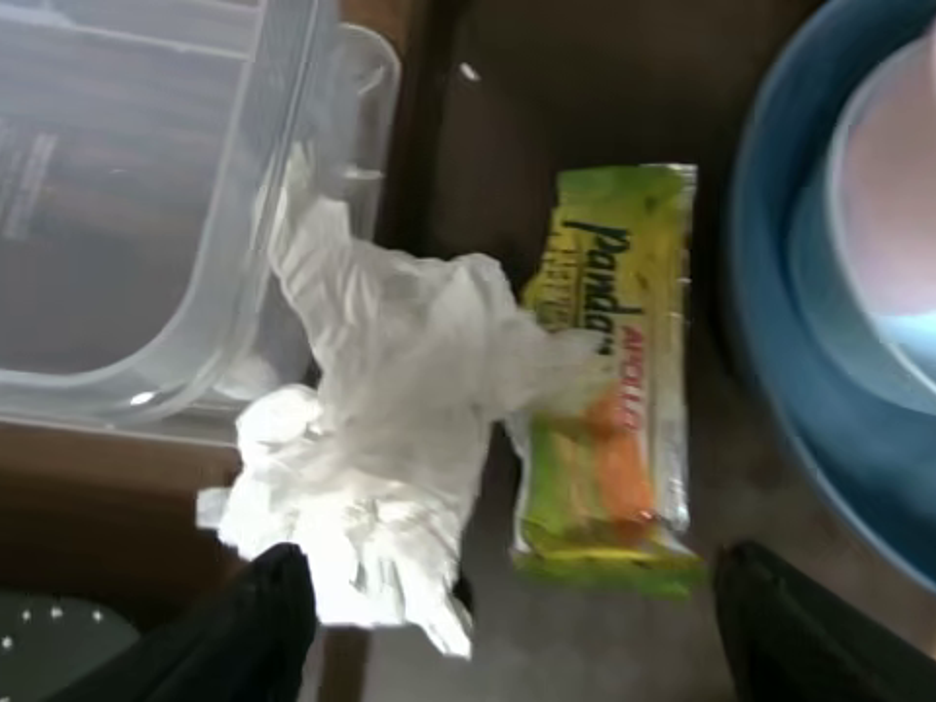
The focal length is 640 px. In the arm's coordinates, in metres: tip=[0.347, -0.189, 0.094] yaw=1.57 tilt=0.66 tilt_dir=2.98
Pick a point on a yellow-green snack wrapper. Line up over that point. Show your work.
Yellow-green snack wrapper: pixel (619, 381)
Going straight down, the gripper lands at: (468, 532)
Offset right in the image ≈ 0.044 m
Offset up in the image ≈ 0.044 m
Image right, in the arm's axes = (cos(yaw), sin(yaw)) = (cos(1.57), sin(1.57)) = (0.001, 1.000)
Image up, in the arm's axes = (-sin(yaw), cos(yaw)) = (-1.000, 0.001)
Move = offset right × image right + offset up × image up = 0.044 × (0.001, 1.000) + 0.044 × (-1.000, 0.001) = (-0.044, 0.044) m
Target = tip + move = (0.347, -0.189) + (-0.044, 0.044) = (0.303, -0.145) m
Length of the move = √((-0.044)² + 0.044²) = 0.062 m
Lined up already (within 0.02 m)? 0.062 ≥ 0.02, so no
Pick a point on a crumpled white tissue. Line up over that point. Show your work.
Crumpled white tissue: pixel (387, 422)
Going straight down, the gripper lands at: (468, 532)
Offset right in the image ≈ -0.023 m
Offset up in the image ≈ 0.029 m
Image right, in the arm's axes = (cos(yaw), sin(yaw)) = (cos(1.57), sin(1.57)) = (0.001, 1.000)
Image up, in the arm's axes = (-sin(yaw), cos(yaw)) = (-1.000, 0.001)
Move = offset right × image right + offset up × image up = -0.023 × (0.001, 1.000) + 0.029 × (-1.000, 0.001) = (-0.029, -0.023) m
Target = tip + move = (0.347, -0.189) + (-0.029, -0.023) = (0.318, -0.212) m
Length of the move = √((-0.029)² + (-0.023)²) = 0.037 m
Lined up already (within 0.02 m)? 0.037 ≥ 0.02, so no
